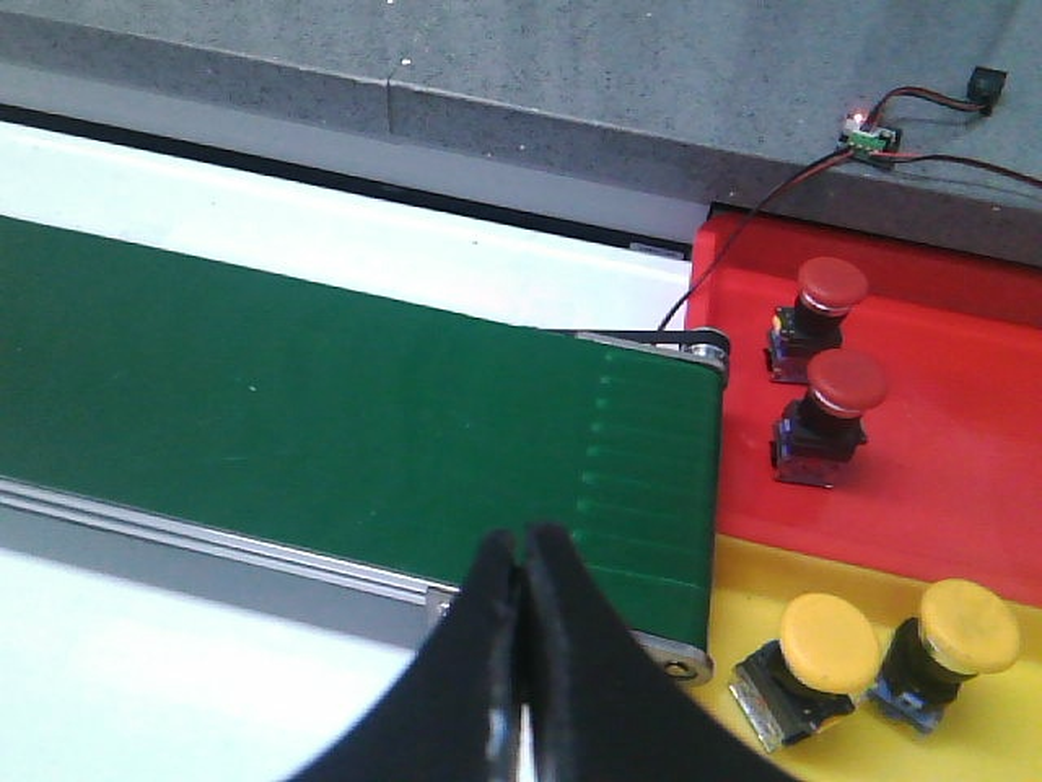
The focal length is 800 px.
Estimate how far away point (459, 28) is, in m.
0.566
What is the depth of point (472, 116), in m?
0.513
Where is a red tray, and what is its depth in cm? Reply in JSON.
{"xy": [938, 500], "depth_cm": 44.2}
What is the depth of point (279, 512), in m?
0.334
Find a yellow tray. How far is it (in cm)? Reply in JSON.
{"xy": [989, 733], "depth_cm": 36.3}
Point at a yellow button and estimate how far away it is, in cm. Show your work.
Position in the image: (831, 647)
Edges: (830, 595), (830, 693)
Span in the image = 693 - 595 = 98 px
Physical span ~ 3.6 cm
Distance = focal length * physical span / span in the image = 800 * 3.6 / 98 = 29.4 cm
